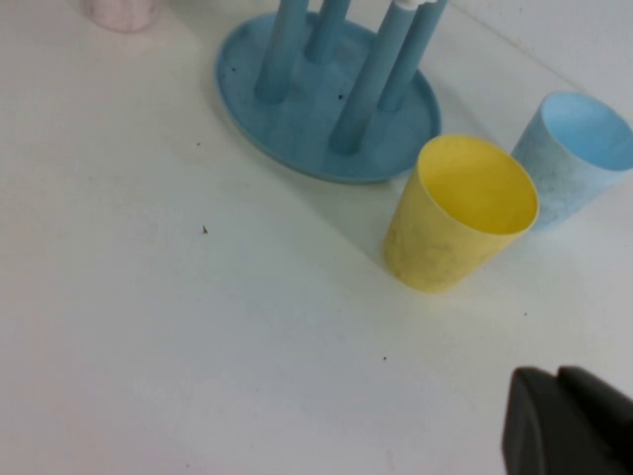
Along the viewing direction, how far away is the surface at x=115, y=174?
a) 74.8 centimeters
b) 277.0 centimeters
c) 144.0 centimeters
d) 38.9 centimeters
d)
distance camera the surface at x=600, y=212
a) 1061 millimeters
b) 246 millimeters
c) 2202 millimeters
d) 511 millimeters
d)
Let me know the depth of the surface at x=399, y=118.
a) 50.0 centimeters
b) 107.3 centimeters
a)
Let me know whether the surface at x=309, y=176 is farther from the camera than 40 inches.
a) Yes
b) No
b)
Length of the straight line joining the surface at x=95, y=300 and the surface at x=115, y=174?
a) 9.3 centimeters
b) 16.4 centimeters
a)
